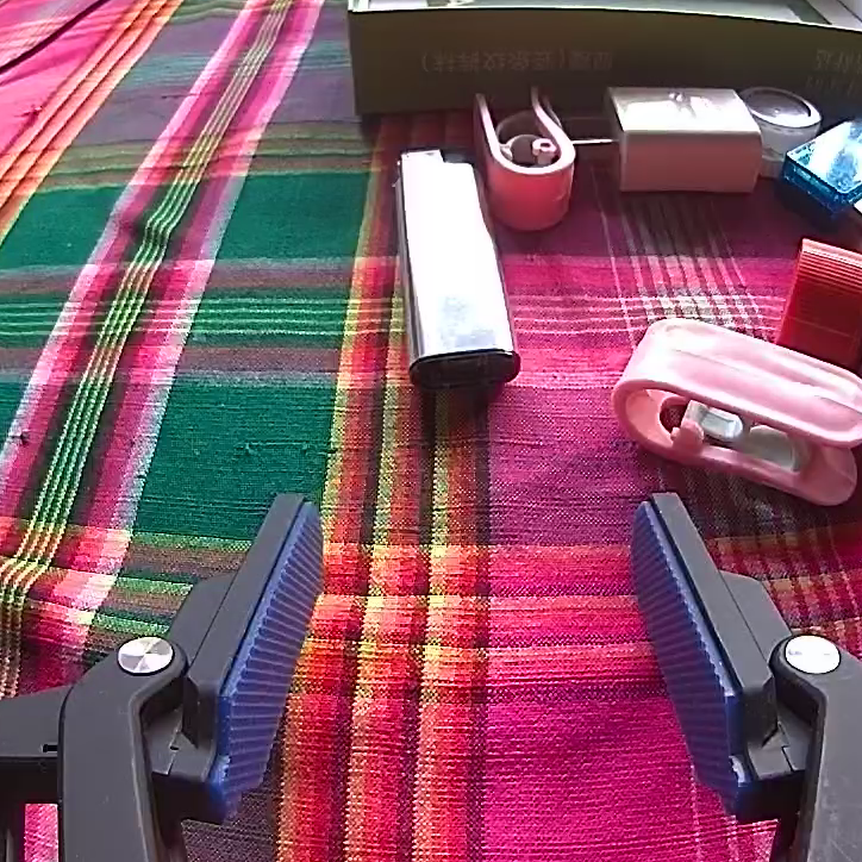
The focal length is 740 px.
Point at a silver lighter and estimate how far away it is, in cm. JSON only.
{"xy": [454, 272], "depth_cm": 15.9}
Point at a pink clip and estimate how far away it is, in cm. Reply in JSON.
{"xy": [743, 410], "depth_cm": 11.7}
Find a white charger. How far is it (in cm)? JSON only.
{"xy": [685, 136], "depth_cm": 18.4}
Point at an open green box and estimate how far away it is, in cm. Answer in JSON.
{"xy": [656, 39], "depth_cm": 20.8}
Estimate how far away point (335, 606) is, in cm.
11.5
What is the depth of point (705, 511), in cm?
12.8
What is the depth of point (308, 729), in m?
0.099
